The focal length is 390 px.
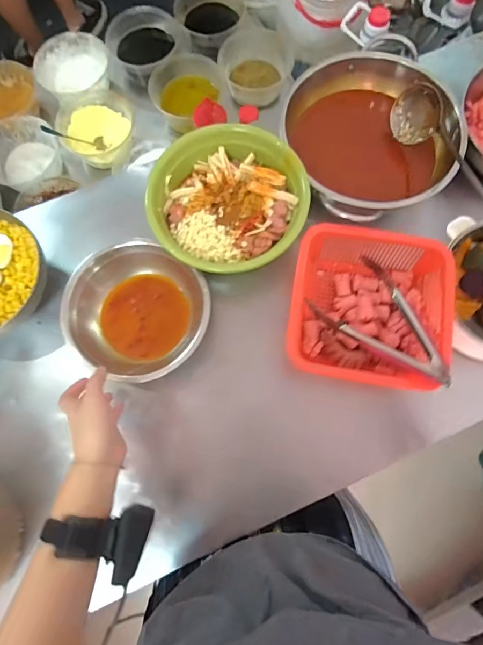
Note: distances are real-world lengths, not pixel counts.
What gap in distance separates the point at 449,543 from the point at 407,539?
0.123 meters

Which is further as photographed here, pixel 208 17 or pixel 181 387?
pixel 208 17

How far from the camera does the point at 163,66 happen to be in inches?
34.32

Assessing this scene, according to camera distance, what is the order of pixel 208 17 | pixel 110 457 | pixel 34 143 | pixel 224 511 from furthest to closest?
pixel 208 17, pixel 34 143, pixel 224 511, pixel 110 457

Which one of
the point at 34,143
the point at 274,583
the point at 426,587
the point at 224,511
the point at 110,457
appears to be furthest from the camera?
the point at 426,587

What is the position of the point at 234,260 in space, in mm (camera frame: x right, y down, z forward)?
(-11, -90, 568)

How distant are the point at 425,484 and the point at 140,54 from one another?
150.4 centimetres

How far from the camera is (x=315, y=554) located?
0.418 meters

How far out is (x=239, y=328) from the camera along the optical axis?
587 millimetres

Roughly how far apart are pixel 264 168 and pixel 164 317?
0.271m

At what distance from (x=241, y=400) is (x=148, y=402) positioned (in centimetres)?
13.5

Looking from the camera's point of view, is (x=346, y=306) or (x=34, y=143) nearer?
(x=346, y=306)

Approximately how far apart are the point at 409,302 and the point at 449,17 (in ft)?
2.315

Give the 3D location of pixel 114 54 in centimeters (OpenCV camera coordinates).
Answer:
(-29.1, -61.4, 89.6)

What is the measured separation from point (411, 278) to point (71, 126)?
30.87 inches

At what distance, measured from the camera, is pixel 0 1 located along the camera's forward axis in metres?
1.325

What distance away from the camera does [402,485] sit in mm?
1329

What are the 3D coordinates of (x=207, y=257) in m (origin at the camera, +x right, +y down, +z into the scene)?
(-0.049, -0.093, 0.560)

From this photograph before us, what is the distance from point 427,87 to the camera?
579 millimetres

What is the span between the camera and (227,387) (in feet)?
1.911

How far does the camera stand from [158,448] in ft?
1.817

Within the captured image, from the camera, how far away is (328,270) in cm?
60.9

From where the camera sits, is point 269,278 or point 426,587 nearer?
point 269,278
